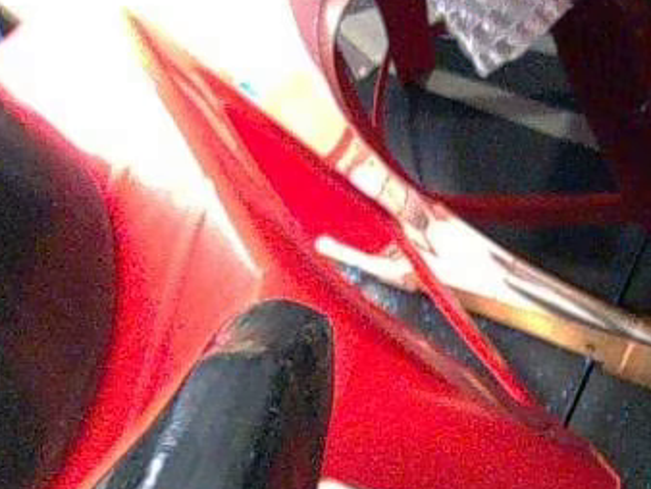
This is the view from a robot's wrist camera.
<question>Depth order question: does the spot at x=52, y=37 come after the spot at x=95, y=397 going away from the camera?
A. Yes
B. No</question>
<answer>A</answer>
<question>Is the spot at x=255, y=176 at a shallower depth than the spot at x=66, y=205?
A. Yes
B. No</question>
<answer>B</answer>
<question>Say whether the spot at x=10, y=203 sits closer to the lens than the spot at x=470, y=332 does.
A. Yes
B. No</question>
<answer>A</answer>
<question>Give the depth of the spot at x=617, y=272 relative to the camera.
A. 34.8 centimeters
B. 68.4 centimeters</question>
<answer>B</answer>
